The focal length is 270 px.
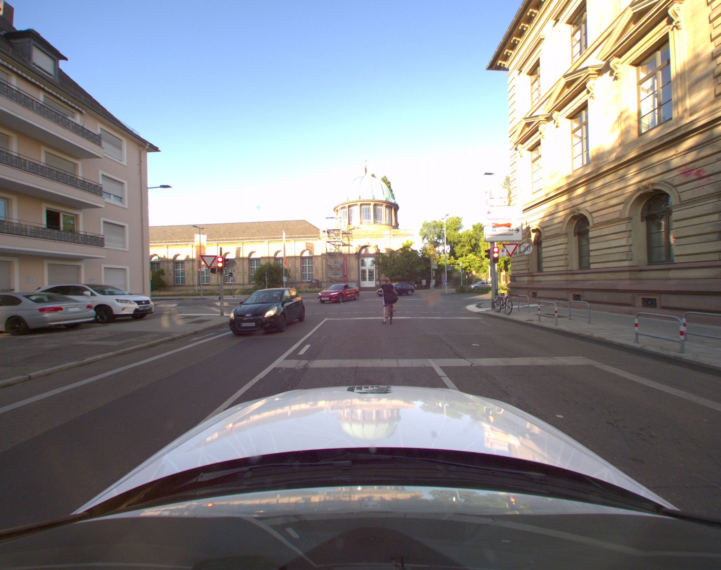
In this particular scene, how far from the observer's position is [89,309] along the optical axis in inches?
393

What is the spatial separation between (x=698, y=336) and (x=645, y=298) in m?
3.90

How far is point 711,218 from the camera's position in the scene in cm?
758

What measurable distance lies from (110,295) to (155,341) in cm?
591

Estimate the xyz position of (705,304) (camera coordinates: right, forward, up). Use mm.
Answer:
(9570, 7585, -572)

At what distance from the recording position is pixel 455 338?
7.28 metres

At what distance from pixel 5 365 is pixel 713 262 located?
17.3 metres

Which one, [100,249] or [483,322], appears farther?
[100,249]

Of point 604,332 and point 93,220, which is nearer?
point 604,332

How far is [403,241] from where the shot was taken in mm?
47780

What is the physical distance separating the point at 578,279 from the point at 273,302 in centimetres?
1381

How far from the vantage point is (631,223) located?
32.9 ft

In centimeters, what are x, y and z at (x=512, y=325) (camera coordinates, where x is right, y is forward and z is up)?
(514, 945, -147)

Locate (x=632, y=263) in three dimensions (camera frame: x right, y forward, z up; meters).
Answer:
(9.89, 10.01, 0.74)

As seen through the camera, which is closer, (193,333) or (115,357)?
(115,357)

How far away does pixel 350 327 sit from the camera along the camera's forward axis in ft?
31.4

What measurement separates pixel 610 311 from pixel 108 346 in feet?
55.5

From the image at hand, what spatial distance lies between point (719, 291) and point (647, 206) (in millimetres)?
3934

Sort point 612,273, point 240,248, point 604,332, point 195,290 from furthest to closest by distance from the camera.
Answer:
1. point 240,248
2. point 195,290
3. point 612,273
4. point 604,332

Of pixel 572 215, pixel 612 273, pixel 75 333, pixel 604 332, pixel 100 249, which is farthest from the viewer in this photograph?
pixel 100 249

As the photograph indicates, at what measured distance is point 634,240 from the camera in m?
10.0

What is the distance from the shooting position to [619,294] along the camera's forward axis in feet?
33.6

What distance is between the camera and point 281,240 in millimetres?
48963
